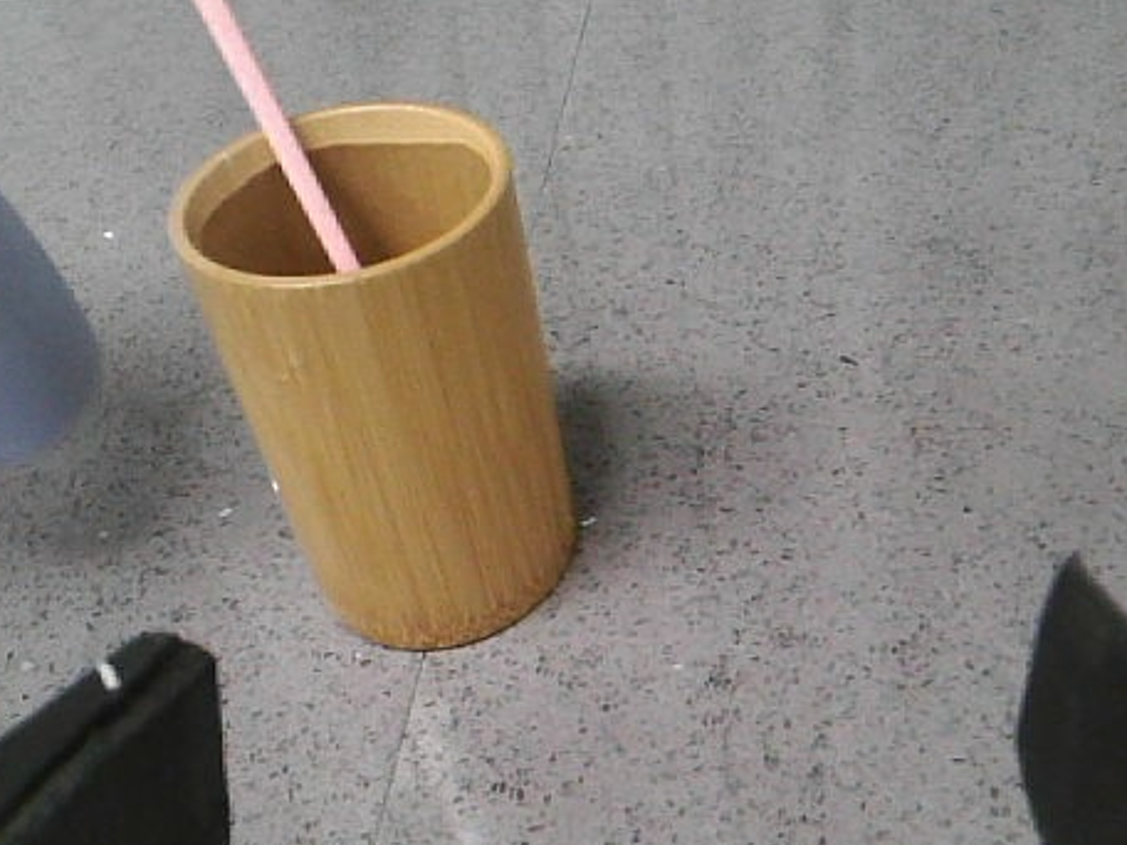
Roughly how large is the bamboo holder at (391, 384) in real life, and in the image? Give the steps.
True size ~ 14.9 cm
Edges: (306, 117), (517, 618)
Apparent size = sqrt((517 - 306)**2 + (618 - 117)**2) = 544 px
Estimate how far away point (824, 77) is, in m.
0.56
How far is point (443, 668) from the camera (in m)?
0.34
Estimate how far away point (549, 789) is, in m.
0.31
